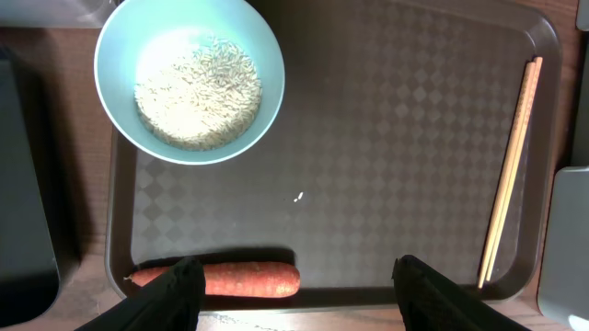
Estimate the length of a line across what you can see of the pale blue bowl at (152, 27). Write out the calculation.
Real size ≈ 11.8 cm
Opposite edges: (96, 82), (283, 82)
Size in pixels = 283 - 96 = 187 px
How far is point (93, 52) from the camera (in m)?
0.223
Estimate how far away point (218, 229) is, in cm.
25.0
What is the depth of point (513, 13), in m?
0.302
